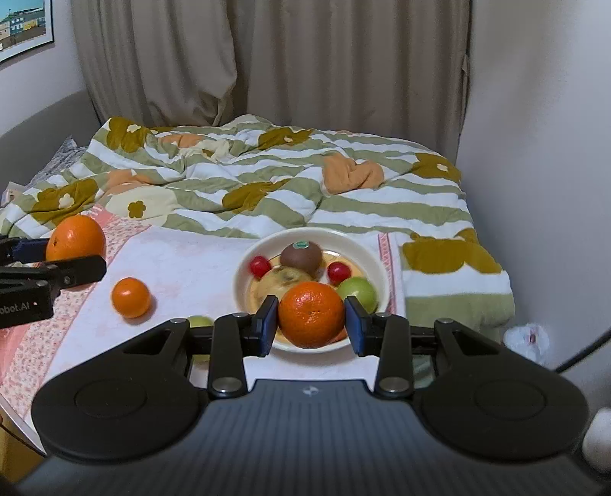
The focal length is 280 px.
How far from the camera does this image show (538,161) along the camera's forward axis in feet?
1.940

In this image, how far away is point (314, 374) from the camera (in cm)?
28.8

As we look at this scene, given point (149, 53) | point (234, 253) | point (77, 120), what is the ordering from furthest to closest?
point (77, 120), point (149, 53), point (234, 253)

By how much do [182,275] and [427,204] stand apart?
719 millimetres

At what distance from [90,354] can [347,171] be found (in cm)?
86.3

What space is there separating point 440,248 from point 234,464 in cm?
61.4

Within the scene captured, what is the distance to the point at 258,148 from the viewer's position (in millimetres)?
1165

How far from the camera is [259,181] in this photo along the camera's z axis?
3.108 feet

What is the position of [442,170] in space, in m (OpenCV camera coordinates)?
(0.518, -0.252, 1.003)

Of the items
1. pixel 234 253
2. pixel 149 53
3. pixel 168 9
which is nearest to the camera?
pixel 234 253

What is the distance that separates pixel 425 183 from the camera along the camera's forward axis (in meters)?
0.916

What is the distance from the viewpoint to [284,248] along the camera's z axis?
0.420 m

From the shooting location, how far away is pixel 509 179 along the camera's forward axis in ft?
2.511

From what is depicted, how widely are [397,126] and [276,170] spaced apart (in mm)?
768

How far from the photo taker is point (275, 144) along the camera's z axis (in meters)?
1.183

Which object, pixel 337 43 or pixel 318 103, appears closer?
pixel 337 43

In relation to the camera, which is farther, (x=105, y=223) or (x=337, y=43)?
(x=337, y=43)

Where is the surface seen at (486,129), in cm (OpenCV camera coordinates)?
(69.8, -41.3, 90.4)

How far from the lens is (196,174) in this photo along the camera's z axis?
980 millimetres

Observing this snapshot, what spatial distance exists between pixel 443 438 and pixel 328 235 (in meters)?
0.385

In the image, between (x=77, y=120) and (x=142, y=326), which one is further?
(x=77, y=120)

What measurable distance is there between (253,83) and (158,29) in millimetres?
619

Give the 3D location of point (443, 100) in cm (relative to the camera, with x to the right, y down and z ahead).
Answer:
(66.4, -66.7, 118.1)
